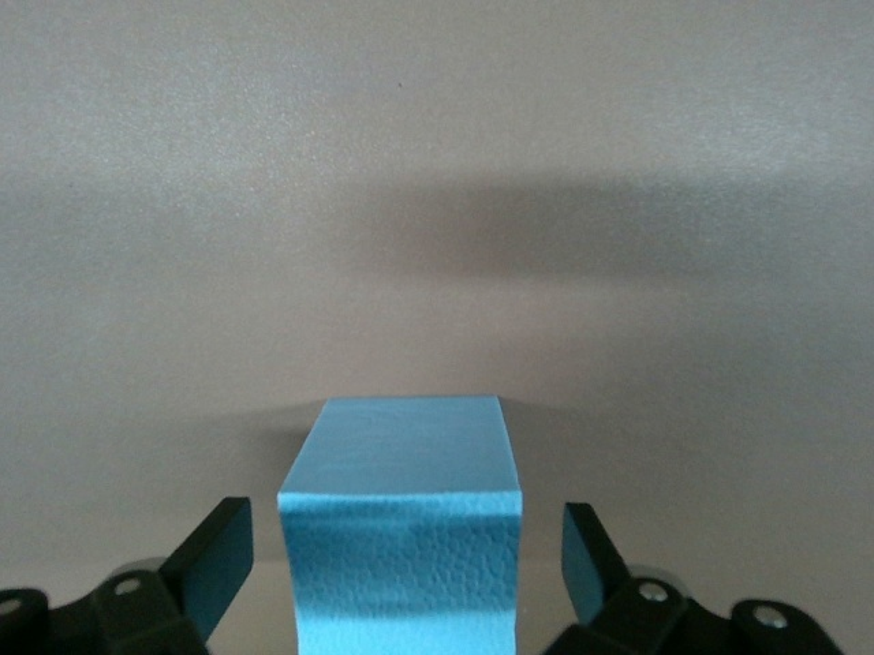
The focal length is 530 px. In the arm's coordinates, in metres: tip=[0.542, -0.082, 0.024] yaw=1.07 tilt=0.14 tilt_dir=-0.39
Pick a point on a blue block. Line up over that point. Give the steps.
Blue block: at (403, 546)
Going straight down, the gripper lands at: (408, 533)
Offset right in the image ≈ 0.001 m
Offset up in the image ≈ 0.020 m, after correcting for the viewing angle (in raw pixels, the point is below the landing spot)
Image right, in the arm's axes = (cos(yaw), sin(yaw)) = (cos(1.07), sin(1.07)) = (0.480, 0.877)
Image up, in the arm's axes = (-sin(yaw), cos(yaw)) = (-0.877, 0.480)
Move = offset right * image right + offset up * image up = 0.001 * (0.480, 0.877) + 0.020 * (-0.877, 0.480) = (-0.017, 0.010) m
Goal = tip + move = (0.542, -0.082) + (-0.017, 0.010) = (0.525, -0.072) m
Length of the move = sqrt((-0.017)^2 + 0.010^2) = 0.01972 m
Lined up before moving (within 0.02 m)? 0.01972 < 0.02, so yes
